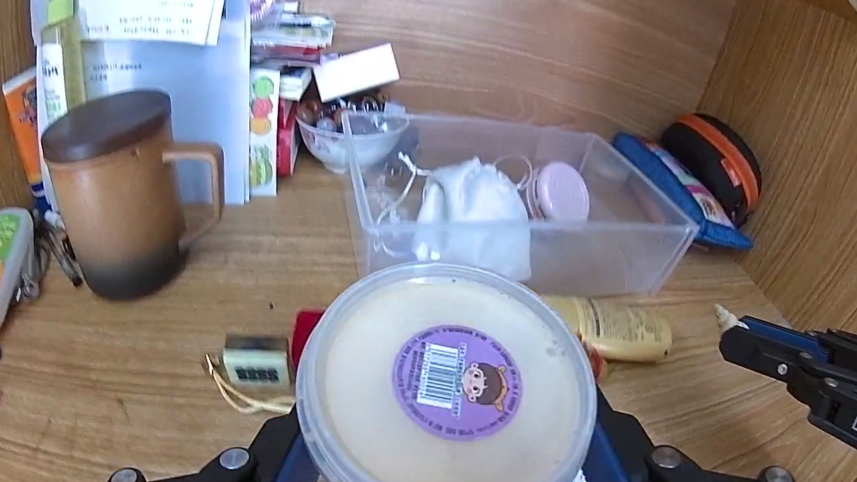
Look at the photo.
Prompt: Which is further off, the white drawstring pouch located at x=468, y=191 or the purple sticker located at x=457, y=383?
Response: white drawstring pouch

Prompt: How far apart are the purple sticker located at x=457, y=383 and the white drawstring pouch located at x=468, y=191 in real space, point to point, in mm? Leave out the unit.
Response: 222

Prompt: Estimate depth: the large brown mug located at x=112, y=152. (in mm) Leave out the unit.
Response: 147

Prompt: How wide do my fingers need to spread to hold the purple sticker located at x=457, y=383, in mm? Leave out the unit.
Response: 29

